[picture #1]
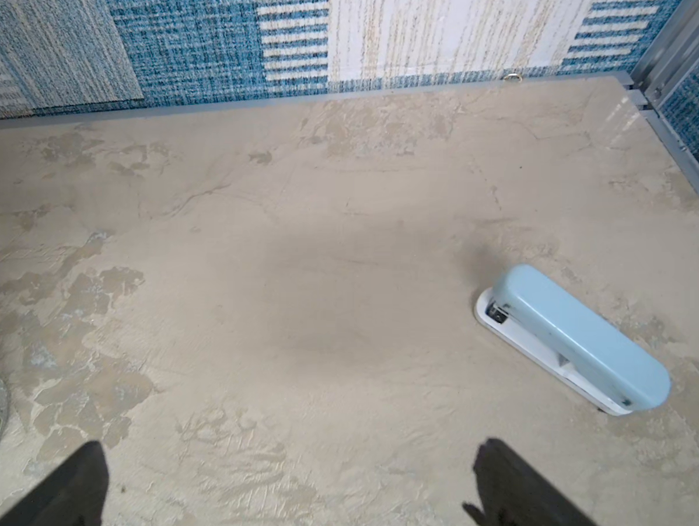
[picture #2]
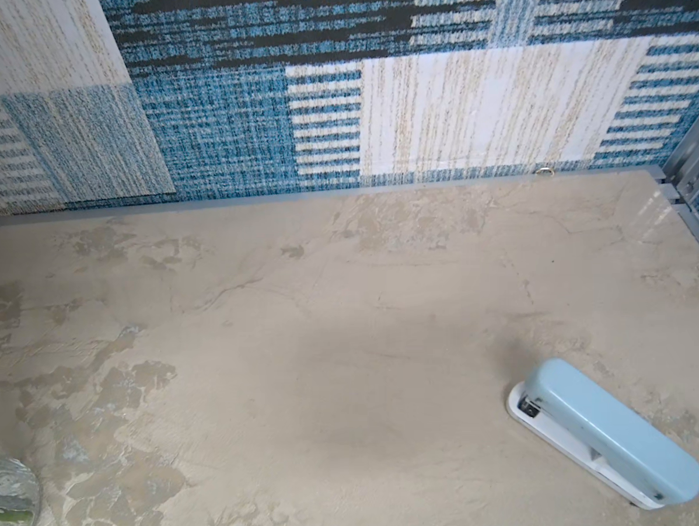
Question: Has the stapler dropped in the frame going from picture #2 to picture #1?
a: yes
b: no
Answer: b: no

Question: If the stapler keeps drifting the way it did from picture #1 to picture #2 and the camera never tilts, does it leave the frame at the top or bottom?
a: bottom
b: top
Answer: a: bottom

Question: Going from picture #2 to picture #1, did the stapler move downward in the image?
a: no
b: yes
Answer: a: no

